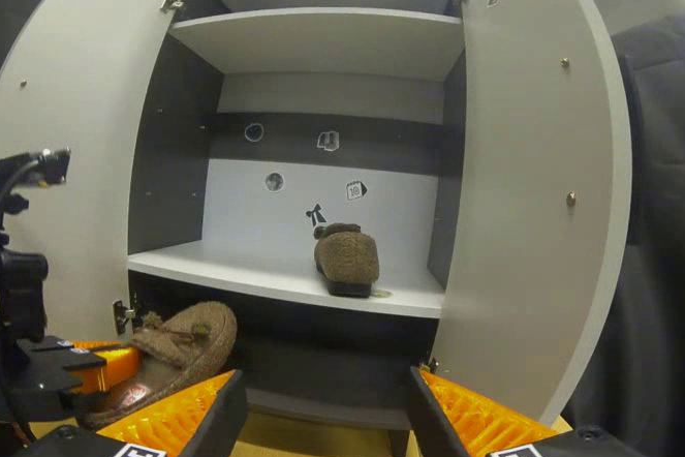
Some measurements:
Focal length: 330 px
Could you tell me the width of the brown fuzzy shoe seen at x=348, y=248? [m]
The width of the brown fuzzy shoe seen at x=348, y=248 is 0.081 m.
